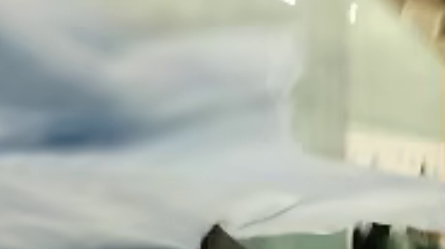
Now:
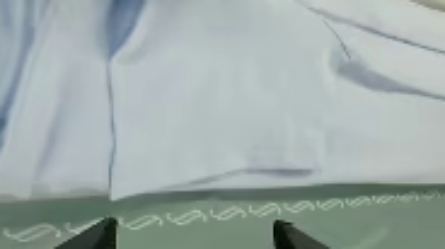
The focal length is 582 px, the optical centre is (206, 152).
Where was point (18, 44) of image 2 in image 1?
out of view
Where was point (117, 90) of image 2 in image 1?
out of view
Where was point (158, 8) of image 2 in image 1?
out of view
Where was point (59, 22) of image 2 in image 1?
out of view
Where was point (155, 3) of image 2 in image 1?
out of view
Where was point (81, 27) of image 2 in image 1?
out of view
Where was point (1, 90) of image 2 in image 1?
out of view
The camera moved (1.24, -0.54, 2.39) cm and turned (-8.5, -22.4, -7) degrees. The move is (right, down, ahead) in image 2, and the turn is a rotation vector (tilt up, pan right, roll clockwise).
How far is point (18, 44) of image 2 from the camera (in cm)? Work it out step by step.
Match in image 1: out of view, so can't triangulate
Depth by eye ≈ 30.9 cm
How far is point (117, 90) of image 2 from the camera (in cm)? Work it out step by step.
Match in image 1: out of view, so can't triangulate
Depth by eye ≈ 34.6 cm
